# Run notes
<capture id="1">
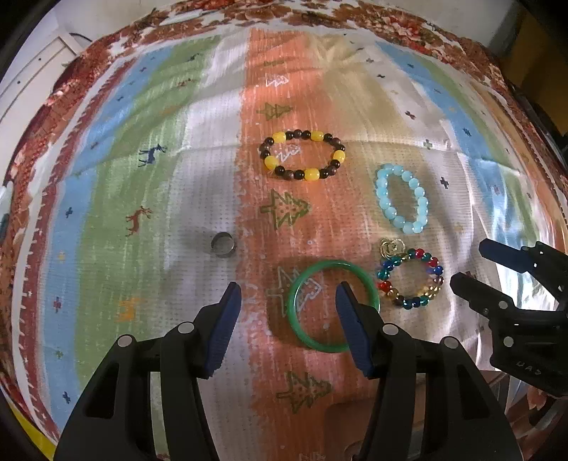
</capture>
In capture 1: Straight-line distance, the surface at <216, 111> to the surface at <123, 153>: 12.7 cm.
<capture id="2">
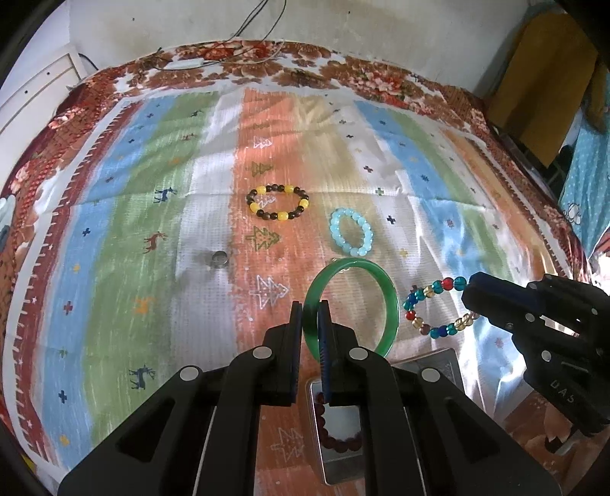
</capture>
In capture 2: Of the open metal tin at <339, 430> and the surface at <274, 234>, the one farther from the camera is the surface at <274, 234>.
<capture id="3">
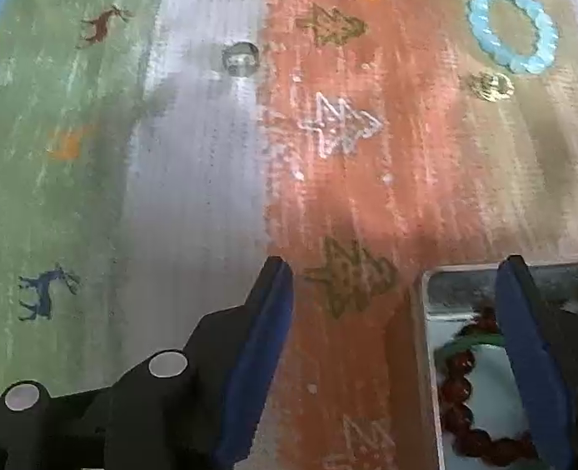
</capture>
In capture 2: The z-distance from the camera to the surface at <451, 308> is 27.5 cm.
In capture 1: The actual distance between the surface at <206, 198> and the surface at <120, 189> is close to 10.9 cm.
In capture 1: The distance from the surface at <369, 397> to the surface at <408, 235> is 14.8 cm.
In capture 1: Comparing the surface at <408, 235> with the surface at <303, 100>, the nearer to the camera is the surface at <408, 235>.
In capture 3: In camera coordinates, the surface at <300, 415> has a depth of 20.4 cm.
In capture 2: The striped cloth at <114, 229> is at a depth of 23.8 cm.
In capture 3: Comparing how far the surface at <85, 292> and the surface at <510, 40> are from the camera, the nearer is the surface at <85, 292>.
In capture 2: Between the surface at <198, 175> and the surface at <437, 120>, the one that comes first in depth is the surface at <198, 175>.
